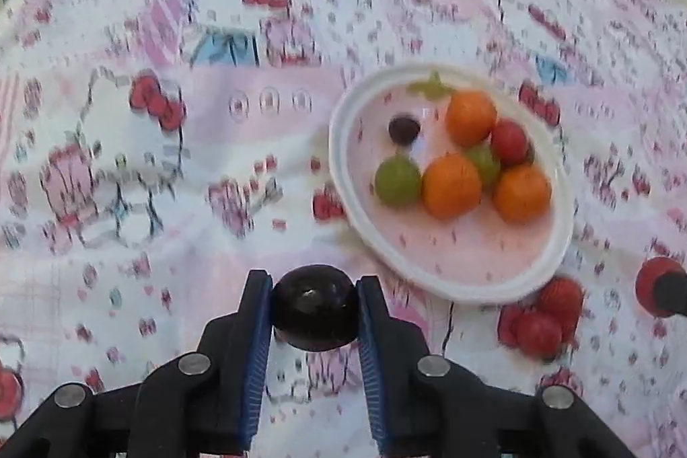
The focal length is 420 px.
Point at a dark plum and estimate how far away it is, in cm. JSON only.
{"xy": [314, 307], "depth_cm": 10.9}
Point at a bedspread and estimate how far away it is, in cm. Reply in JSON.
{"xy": [121, 181], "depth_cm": 24.4}
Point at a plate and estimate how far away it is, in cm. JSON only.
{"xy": [451, 276], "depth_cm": 25.4}
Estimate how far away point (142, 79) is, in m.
0.263
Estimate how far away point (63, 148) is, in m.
0.237
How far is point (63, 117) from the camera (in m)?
0.245
